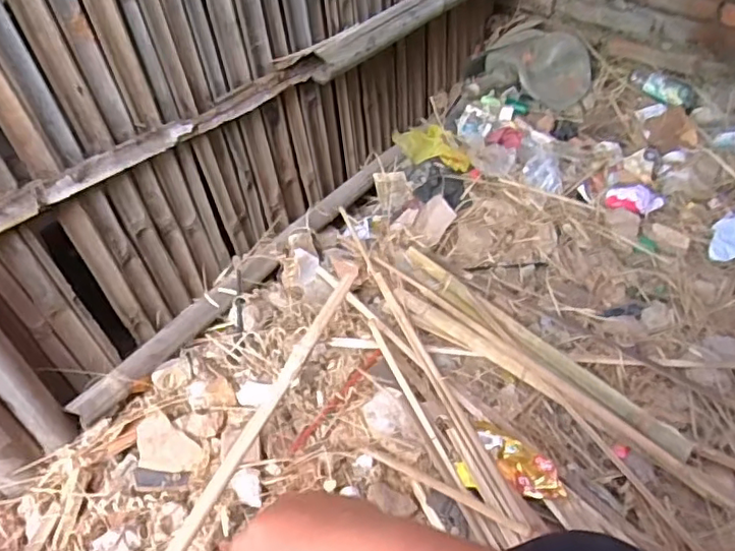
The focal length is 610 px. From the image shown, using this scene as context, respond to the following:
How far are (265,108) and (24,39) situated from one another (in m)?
0.40

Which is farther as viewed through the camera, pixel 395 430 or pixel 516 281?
pixel 516 281

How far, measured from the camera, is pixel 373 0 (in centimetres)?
118.0

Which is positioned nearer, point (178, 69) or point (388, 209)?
point (178, 69)

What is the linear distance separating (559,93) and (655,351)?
79.4cm

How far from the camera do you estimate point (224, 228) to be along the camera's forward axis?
105.6cm

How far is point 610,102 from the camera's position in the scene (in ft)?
4.80

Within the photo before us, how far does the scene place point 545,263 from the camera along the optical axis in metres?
1.15

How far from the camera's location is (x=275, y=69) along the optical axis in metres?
1.01

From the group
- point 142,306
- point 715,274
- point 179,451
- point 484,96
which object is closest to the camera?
point 179,451

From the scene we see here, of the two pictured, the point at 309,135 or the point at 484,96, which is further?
the point at 484,96

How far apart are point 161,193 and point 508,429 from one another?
2.072 ft

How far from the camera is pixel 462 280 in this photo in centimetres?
108.2

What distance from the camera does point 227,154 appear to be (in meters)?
1.01

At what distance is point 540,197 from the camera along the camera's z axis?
1250 mm

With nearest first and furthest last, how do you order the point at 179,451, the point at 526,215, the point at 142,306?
the point at 179,451 → the point at 142,306 → the point at 526,215

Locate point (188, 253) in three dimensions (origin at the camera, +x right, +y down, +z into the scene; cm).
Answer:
(-29.8, -3.6, 101.5)

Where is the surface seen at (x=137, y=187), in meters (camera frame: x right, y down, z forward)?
(-0.339, -0.130, 0.900)

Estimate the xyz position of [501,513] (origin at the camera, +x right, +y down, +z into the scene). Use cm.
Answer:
(17.6, 31.4, 80.2)

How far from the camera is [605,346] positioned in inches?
38.33

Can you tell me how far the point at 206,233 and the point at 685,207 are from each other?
93.8cm

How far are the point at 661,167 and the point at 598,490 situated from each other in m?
0.78

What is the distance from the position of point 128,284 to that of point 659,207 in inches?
38.56
